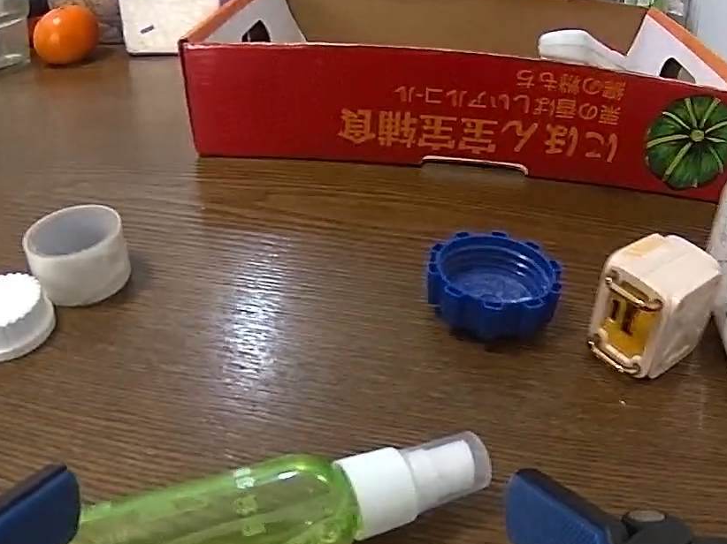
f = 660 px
Vertical direction in the photo, the blue lid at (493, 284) to the red cardboard box at (310, 65): up.
direction to move the red cardboard box at (310, 65) to reach the blue lid, left or right: right
